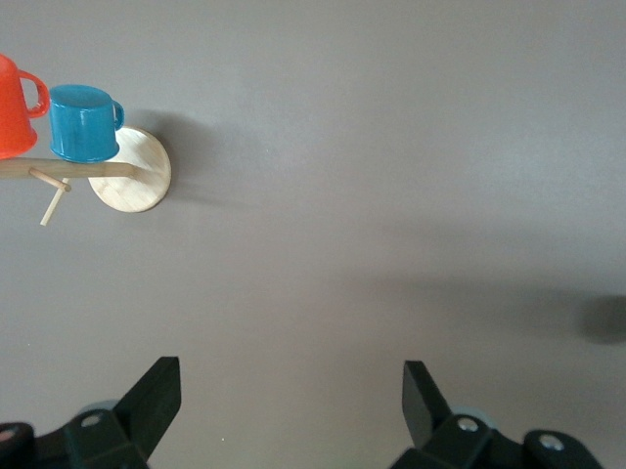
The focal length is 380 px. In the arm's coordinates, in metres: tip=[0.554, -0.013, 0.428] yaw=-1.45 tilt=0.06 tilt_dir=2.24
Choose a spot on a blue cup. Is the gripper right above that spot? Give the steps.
Blue cup: pixel (85, 117)
Where the gripper would land: (324, 244)
Error right in the image ~ -0.263 m
Error up in the image ~ 0.172 m
Image right, in the arm's axes = (cos(yaw), sin(yaw)) = (cos(-1.45), sin(-1.45)) = (0.121, -0.993)
Image up, in the arm's axes = (-sin(yaw), cos(yaw)) = (0.993, 0.121)
Move = error right * image right + error up * image up = -0.263 * (0.121, -0.993) + 0.172 * (0.993, 0.121) = (0.139, 0.282) m
New position = tip + move = (0.554, -0.013) + (0.139, 0.282) = (0.693, 0.269) m
Length of the move = sqrt(0.139**2 + 0.282**2) = 0.314 m
Lined up (within 0.02 m)? 0.314 >= 0.02, so no
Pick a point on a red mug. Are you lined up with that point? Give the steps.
Red mug: pixel (18, 137)
Where the gripper would land: (324, 244)
Error right in the image ~ -0.256 m
Error up in the image ~ 0.136 m
Image right, in the arm's axes = (cos(yaw), sin(yaw)) = (cos(-1.45), sin(-1.45)) = (0.121, -0.993)
Image up, in the arm's axes = (-sin(yaw), cos(yaw)) = (0.993, 0.121)
Move = error right * image right + error up * image up = -0.256 * (0.121, -0.993) + 0.136 * (0.993, 0.121) = (0.104, 0.271) m
New position = tip + move = (0.554, -0.013) + (0.104, 0.271) = (0.658, 0.258) m
Length of the move = sqrt(0.104**2 + 0.271**2) = 0.290 m
Lined up (within 0.02 m)? 0.290 >= 0.02, so no
